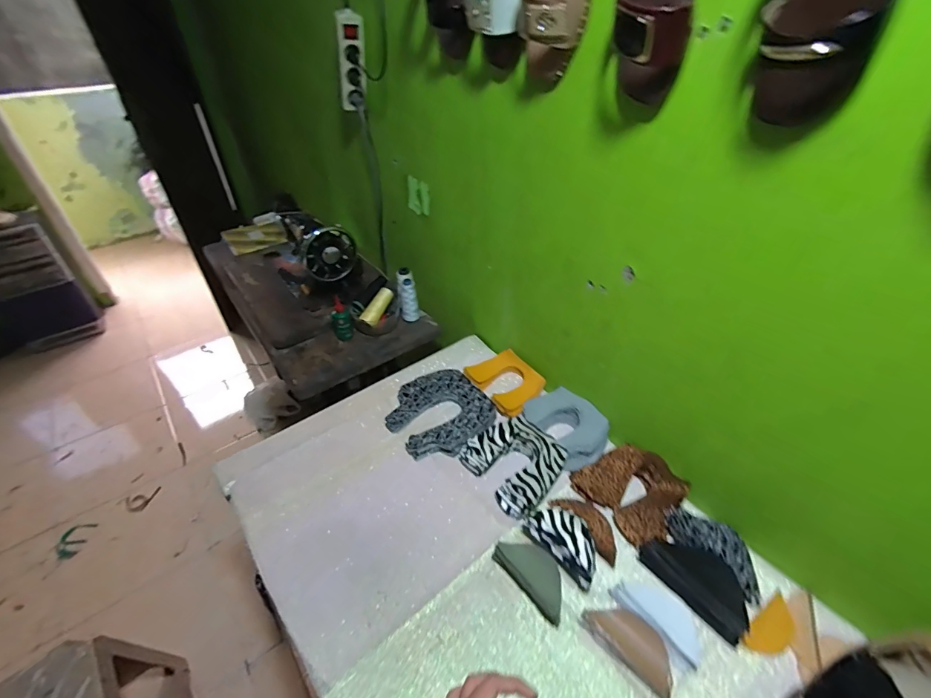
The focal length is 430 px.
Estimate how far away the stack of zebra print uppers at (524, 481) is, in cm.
76.3
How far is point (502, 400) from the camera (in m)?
0.900
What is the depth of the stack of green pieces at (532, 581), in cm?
61.5
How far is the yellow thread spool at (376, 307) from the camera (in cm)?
108.2
